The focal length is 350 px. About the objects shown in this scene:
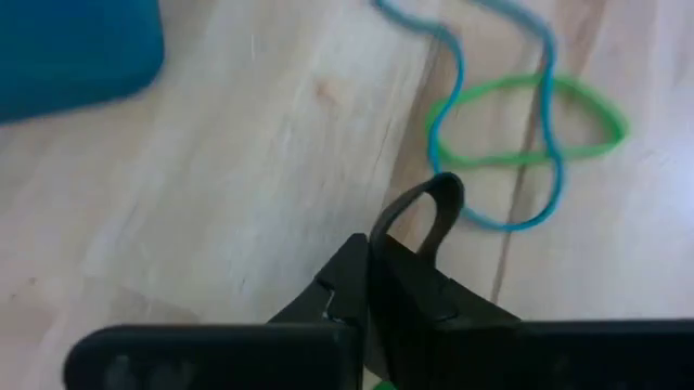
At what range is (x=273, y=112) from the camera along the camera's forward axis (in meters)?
0.13

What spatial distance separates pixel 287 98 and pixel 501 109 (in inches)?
3.19

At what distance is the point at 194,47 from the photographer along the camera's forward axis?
137mm

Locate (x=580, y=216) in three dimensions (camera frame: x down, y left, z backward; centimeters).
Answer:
(0.8, -8.4, -12.5)

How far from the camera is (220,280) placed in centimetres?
11.5

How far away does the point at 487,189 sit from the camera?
0.13 metres

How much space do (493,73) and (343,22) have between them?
63 millimetres

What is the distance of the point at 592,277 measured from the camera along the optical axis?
0.12m

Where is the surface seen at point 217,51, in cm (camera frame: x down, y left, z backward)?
(-5.5, 4.9, -13.6)

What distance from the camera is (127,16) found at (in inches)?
4.20

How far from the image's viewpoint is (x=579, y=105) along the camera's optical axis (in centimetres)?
13.6

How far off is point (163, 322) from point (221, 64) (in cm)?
9.4

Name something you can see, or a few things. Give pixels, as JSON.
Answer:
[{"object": "dark band", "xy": [427, 211]}]

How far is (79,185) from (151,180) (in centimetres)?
2.4

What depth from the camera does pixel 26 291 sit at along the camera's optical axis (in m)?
0.11
